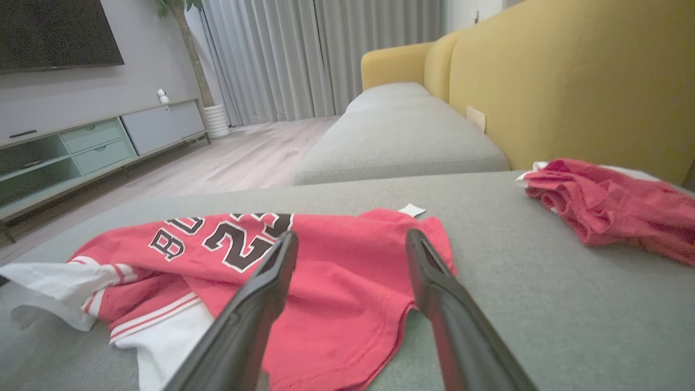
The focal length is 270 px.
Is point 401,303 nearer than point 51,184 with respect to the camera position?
Yes

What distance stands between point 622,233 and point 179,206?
59.3cm

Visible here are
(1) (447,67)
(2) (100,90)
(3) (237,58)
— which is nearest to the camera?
(1) (447,67)

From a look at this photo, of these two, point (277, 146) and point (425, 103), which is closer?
point (425, 103)

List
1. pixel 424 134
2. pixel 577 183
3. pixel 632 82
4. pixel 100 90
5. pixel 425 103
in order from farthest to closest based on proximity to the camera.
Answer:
pixel 100 90 > pixel 425 103 > pixel 424 134 > pixel 632 82 > pixel 577 183

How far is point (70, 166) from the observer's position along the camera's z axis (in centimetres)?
164.3

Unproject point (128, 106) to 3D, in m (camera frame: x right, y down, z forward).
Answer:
(-2.008, -1.010, 2.381)

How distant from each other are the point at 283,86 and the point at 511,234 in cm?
397.6

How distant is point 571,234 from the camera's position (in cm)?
26.2

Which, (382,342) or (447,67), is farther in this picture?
(447,67)

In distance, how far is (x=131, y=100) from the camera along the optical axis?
240.4cm

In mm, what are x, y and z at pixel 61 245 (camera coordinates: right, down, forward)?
(-460, 47, 408)

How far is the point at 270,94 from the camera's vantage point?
373.0 centimetres

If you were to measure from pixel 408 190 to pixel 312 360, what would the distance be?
28.3 centimetres

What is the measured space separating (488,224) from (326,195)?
22.8cm

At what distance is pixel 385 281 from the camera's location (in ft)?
0.736

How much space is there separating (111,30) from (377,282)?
3.325 meters

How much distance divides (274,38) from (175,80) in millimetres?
1321

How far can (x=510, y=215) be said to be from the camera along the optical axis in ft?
0.996

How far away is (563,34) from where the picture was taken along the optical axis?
46.0 cm

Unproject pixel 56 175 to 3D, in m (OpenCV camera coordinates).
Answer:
(-1.848, -0.260, 1.610)

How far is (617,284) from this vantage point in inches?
8.06

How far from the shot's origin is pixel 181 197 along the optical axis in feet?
1.759
